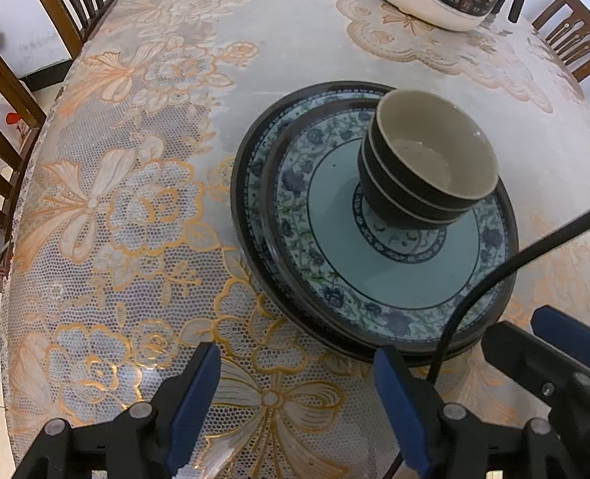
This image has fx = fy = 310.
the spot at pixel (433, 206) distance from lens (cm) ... 11.3
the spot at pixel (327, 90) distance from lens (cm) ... 18.1
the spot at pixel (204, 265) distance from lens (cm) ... 15.2
